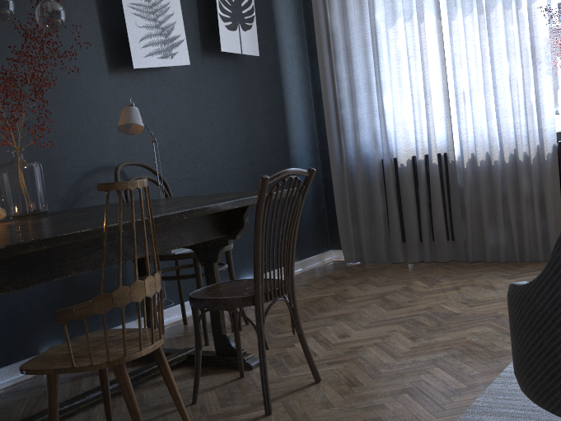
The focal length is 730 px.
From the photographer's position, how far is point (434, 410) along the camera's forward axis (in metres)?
2.32

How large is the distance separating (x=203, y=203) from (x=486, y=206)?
260 centimetres

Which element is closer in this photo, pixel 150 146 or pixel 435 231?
pixel 150 146

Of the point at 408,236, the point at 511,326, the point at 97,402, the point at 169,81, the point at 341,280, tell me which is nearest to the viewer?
the point at 511,326

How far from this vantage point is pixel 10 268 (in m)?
2.14

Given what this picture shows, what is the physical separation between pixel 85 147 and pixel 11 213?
2.50 ft

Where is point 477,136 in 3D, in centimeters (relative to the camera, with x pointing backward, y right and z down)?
(-468, 127, -48)

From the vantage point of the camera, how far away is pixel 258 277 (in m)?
2.48

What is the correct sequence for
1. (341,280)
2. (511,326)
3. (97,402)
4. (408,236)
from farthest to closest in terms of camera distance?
(408,236), (341,280), (97,402), (511,326)

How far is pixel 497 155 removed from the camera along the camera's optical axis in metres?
4.63

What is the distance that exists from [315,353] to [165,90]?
188 cm

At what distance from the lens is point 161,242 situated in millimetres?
2676

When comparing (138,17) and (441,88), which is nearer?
(138,17)

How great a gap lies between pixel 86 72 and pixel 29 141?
1.70 ft

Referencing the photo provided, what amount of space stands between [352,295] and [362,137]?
4.63 feet

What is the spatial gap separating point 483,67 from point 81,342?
330cm

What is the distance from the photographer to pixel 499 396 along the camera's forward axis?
236 centimetres

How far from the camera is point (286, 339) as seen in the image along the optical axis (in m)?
3.44

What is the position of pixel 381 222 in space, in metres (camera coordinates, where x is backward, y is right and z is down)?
(-5.17, 0.72, 0.09)

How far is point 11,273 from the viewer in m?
2.15

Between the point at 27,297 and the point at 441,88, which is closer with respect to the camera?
the point at 27,297

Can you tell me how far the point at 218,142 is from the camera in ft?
15.1

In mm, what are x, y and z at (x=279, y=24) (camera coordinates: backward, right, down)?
(-5240, -5, -1328)
